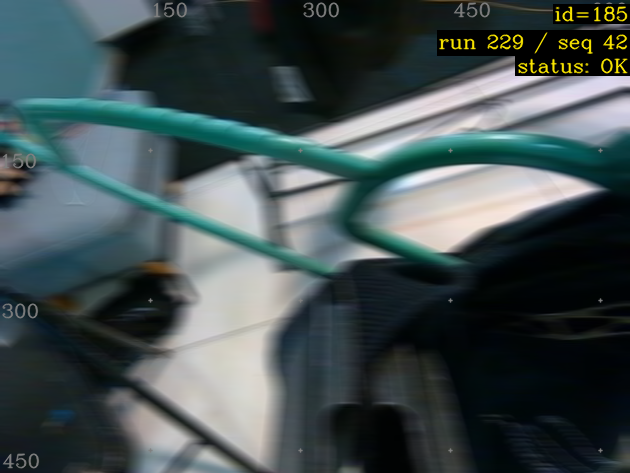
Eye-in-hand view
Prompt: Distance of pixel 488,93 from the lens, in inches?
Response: I'd say 49.1 inches.

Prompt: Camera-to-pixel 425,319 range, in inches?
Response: Approximately 3.2 inches.

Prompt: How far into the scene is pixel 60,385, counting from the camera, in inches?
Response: Depth: 23.9 inches.

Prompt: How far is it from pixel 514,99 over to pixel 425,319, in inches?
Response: About 51.9 inches apart.

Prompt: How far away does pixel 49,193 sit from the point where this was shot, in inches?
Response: It's roughly 36.8 inches from the lens.

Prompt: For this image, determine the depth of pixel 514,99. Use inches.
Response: About 47.1 inches from the camera.

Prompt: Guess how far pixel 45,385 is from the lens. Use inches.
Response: The depth is 24.2 inches.

